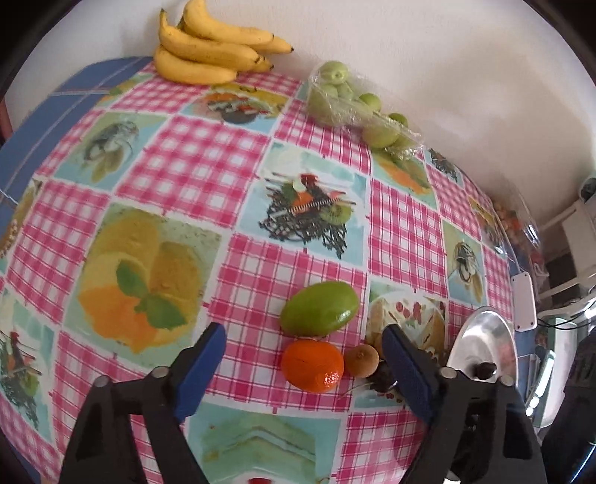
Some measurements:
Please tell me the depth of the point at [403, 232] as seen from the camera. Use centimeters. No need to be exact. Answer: Somewhere near 24 cm.
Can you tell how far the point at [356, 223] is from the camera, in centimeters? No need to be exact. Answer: It's about 22 cm away.
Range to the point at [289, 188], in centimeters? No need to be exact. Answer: 21 cm from the camera.
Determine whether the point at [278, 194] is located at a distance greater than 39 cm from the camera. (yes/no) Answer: No.
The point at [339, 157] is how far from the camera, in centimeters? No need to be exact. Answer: About 25 cm from the camera.
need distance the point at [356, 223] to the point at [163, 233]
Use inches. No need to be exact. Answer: My estimate is 7 in.
